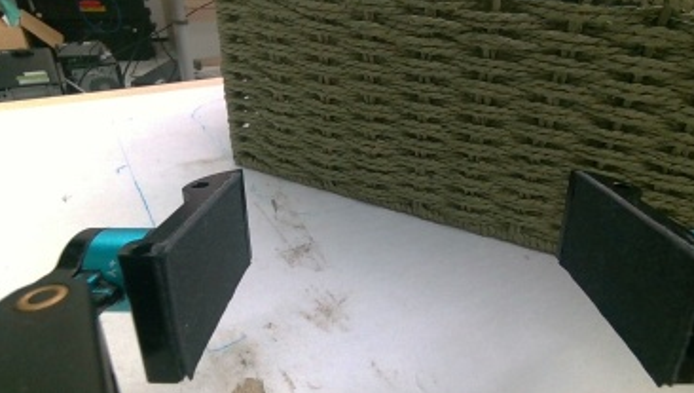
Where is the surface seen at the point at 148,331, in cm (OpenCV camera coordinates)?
(-3.1, 2.1, 6.7)

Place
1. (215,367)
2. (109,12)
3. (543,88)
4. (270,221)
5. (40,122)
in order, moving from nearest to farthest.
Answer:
(215,367), (543,88), (270,221), (40,122), (109,12)

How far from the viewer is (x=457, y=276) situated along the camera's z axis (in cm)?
18.7

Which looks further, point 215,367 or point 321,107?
point 321,107

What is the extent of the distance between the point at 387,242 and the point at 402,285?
0.096ft

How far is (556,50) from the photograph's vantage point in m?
0.173

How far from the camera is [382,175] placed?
0.736 ft

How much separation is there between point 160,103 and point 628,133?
0.322 m

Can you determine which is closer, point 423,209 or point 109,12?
point 423,209

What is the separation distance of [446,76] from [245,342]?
0.145 meters

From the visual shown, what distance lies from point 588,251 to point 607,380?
0.086m

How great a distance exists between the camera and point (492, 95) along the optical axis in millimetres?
189

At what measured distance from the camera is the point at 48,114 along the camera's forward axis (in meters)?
0.321

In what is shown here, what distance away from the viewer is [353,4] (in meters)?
0.195

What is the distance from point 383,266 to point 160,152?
0.176m

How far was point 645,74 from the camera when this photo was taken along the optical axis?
0.164 meters

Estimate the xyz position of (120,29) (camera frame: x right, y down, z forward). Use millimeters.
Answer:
(-1243, -918, 2300)

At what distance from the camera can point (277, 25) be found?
216 mm

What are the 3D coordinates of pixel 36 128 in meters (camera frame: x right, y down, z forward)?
(-0.220, -0.049, 0.302)

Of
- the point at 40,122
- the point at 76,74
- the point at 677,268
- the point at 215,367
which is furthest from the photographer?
the point at 76,74

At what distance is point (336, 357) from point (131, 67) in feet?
8.411

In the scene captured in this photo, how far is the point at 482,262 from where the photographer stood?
7.71 inches
